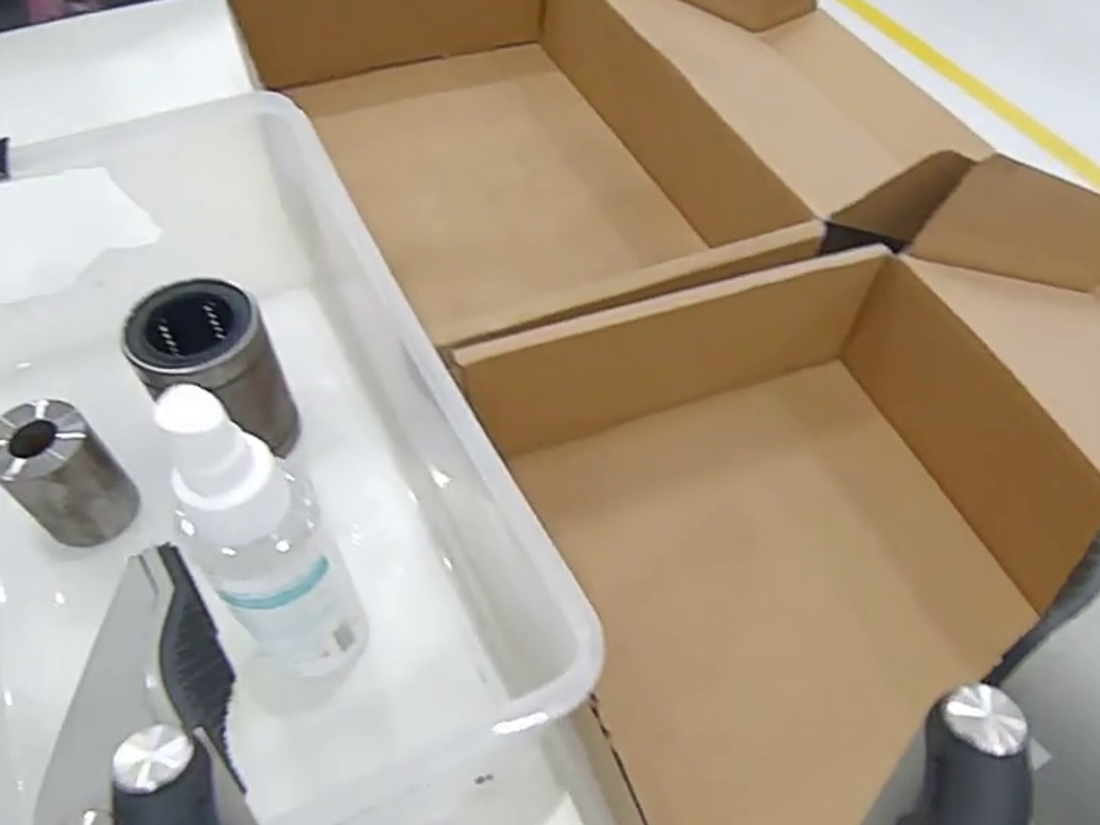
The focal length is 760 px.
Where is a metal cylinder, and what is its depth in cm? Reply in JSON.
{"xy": [57, 475], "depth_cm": 27.7}
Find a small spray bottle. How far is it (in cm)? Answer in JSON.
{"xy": [267, 537], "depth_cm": 21.3}
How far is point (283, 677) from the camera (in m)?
0.290
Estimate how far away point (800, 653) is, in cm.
30.9
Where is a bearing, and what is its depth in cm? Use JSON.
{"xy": [210, 362], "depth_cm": 27.9}
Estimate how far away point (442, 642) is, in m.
0.303
